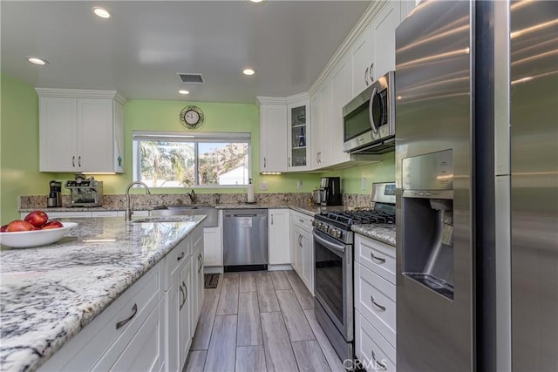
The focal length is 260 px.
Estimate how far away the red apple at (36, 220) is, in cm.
117.4
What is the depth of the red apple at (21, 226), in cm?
110.0
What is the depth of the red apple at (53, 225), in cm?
120.6
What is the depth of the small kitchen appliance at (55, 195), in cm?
361.9
